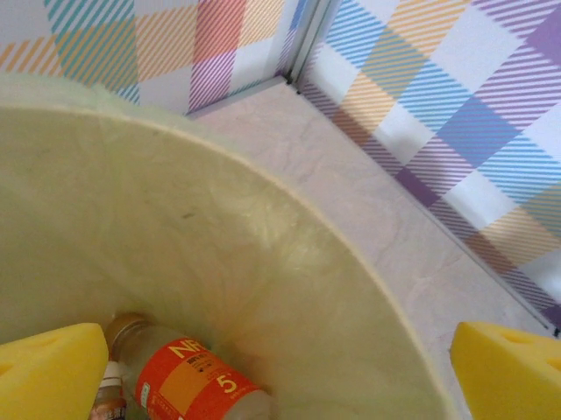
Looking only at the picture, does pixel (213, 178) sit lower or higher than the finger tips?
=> In the picture, pixel (213, 178) appears higher than the finger tips.
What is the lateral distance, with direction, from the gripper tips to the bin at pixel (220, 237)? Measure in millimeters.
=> Relative to the jaws, the side-to-side position of the bin at pixel (220, 237) is 28 mm to the left.
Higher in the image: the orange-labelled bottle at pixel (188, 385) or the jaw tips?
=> In the image, the jaw tips appear higher than the orange-labelled bottle at pixel (188, 385).
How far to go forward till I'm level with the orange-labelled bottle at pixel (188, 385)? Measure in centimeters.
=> Depth-wise, along the approach, the orange-labelled bottle at pixel (188, 385) lies in front of the fingers by 8.2 cm.
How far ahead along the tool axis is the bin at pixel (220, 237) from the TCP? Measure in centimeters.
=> The forward distance from the fingertips along the tool axis to the bin at pixel (220, 237) is 8.0 cm.
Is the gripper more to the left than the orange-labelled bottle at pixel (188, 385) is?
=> No
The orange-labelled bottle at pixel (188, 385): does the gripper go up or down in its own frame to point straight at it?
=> In gripper coordinates, the vertical direction toward the orange-labelled bottle at pixel (188, 385) is down.
